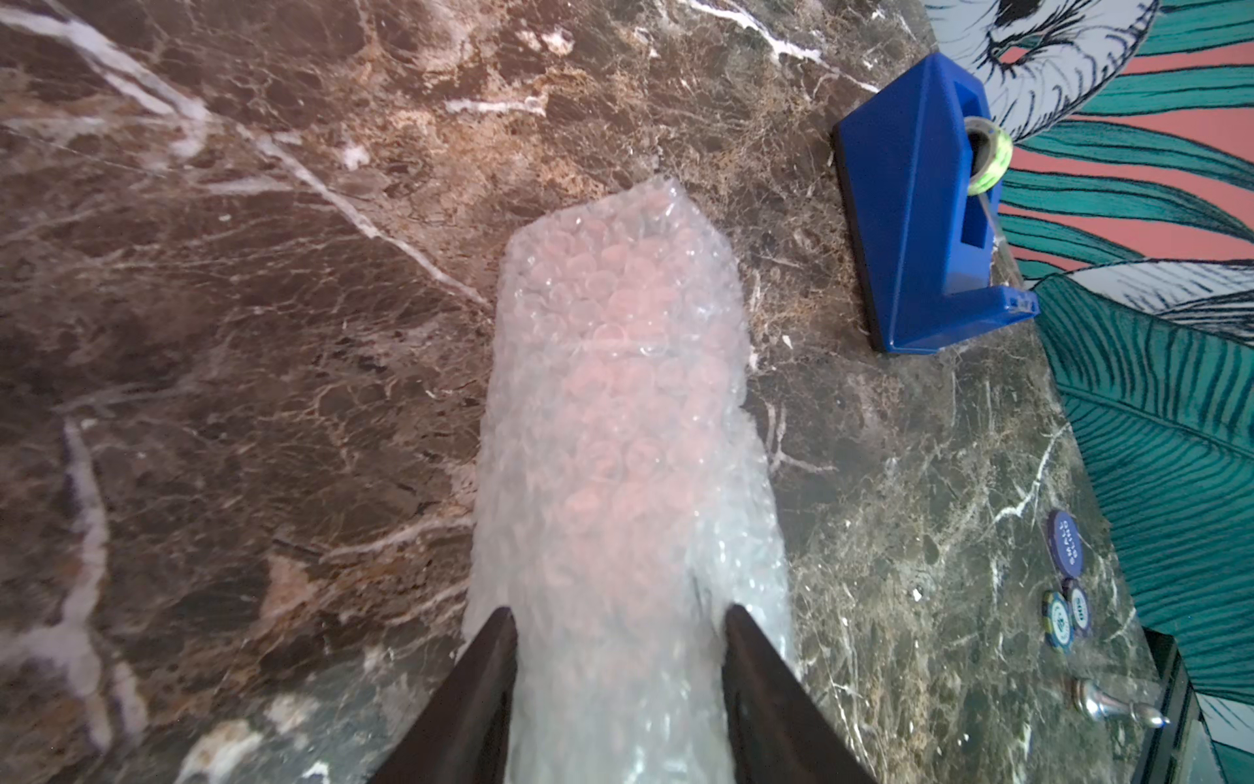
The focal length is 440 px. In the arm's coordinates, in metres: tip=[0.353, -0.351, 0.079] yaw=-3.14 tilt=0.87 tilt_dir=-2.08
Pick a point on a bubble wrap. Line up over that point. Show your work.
Bubble wrap: at (650, 575)
Where the gripper would land: (616, 629)
Error right in the picture ≈ 0.001 m
Error up in the picture ≈ 0.011 m
Picture right, in the arm's axes = (cos(yaw), sin(yaw)) = (cos(-3.14), sin(-3.14)) = (-1.000, -0.002)
Picture up, in the arm's axes = (-sin(yaw), cos(yaw)) = (0.002, -1.000)
Move = error right × picture right + error up × picture up = 0.001 × (-1.000, -0.002) + 0.011 × (0.002, -1.000) = (-0.001, -0.011) m
Target = tip + move = (0.353, -0.351) + (-0.001, -0.011) = (0.352, -0.362) m
Length of the move = √((-0.001)² + (-0.011)²) = 0.011 m
Already lined up (within 0.02 m)? 0.011 < 0.02, so yes
